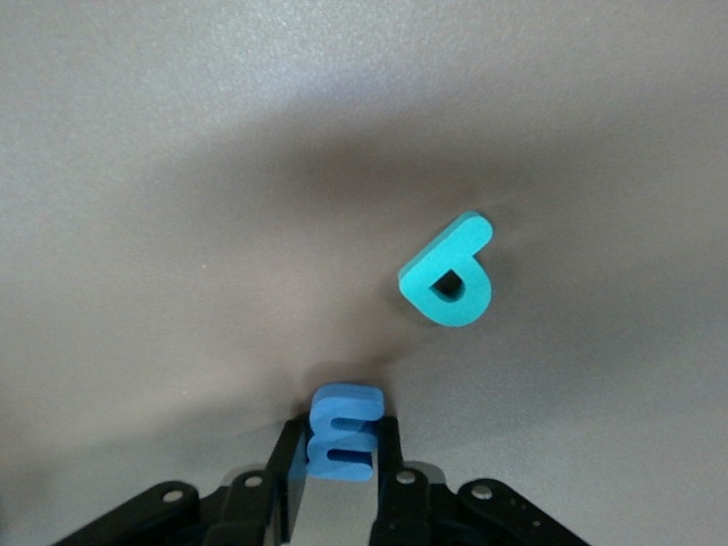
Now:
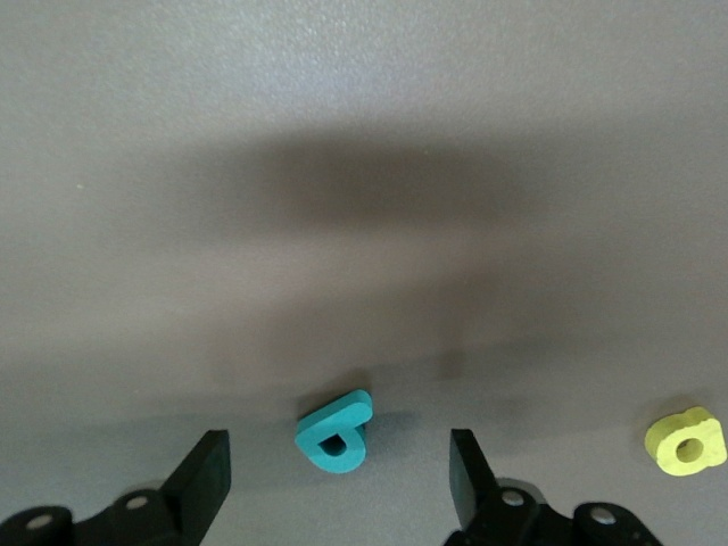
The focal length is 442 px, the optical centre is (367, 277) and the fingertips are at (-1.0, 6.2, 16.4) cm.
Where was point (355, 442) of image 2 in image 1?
[475, 277]
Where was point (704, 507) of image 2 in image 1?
out of view
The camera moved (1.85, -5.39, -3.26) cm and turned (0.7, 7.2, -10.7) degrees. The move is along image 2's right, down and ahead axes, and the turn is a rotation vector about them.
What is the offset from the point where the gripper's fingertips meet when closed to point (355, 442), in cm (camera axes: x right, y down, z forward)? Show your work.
In image 1: (475, 277)
Lens distortion: small
Without the rotation = (475, 277) rotated by (-0.7, -7.2, 10.7) degrees = (416, 297)
Disparity in y = 297 - 442 = -145 px
Pixels from centre = 297 - 277 = 20 px
Depth = (focal length * move down - pixels from centre * move ahead) / disparity = (442 * (-5.39) - 20 * (-3.26)) / (-145) = (-2382.38 - (-65.2)) / (-145) = -2317.18 / (-145) = 16.0 cm
Right of the camera = (x - centre x) * depth / focal length = (355 - 367) * 16.0 / 442 = -0.4 cm
Down from the camera = (y - centre y) * depth / focal length = (442 - 277) * 16.0 / 442 = 6.0 cm
Offset = (right, down, depth) - fingertips = (-0.4, 6.0, 16.0) - (-1.0, 6.2, 16.4) = (0.6, -0.2, -0.4) cm
Would closing now pinch that exact spot? yes
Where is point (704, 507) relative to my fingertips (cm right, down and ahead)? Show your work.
In image 1: out of view, so can't triangulate
Depth by eye ≈ 18.6 cm
Right of the camera ≈ 14.3 cm
Down from the camera ≈ 9.8 cm
Offset = (right, down, depth) - fingertips = (14.3, 9.8, 18.6) - (-1.0, 6.2, 16.4) = (15.3, 3.6, 2.2) cm
Would closing now pinch that exact spot? no
